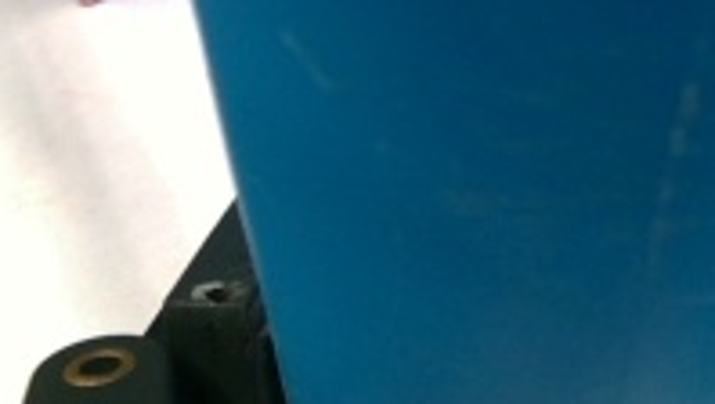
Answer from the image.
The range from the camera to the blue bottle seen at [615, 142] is 41 millimeters.
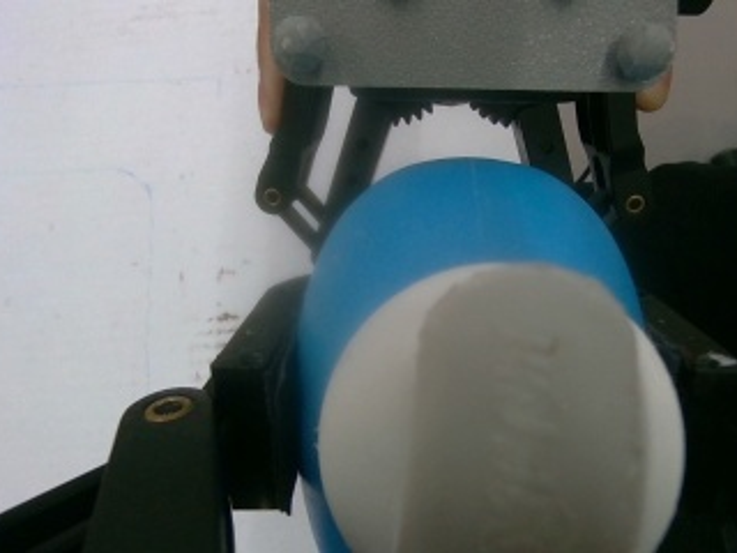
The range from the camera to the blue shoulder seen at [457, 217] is 73 millimeters.
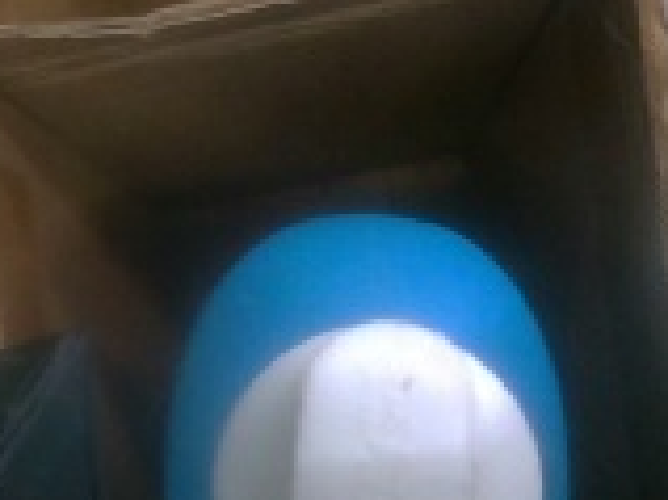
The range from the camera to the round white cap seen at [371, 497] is 69 millimeters.
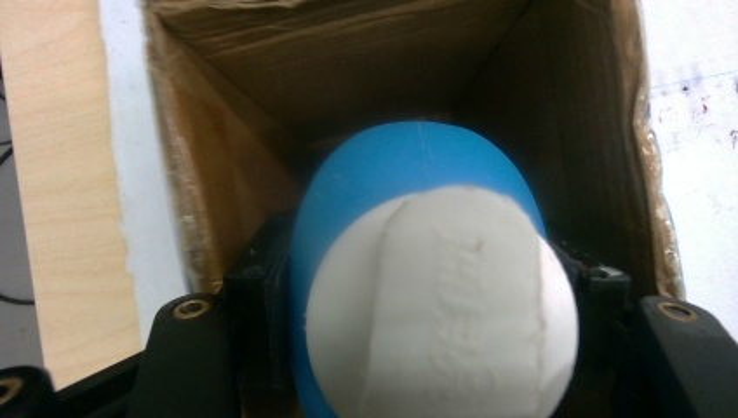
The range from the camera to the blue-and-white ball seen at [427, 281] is 60 millimeters.
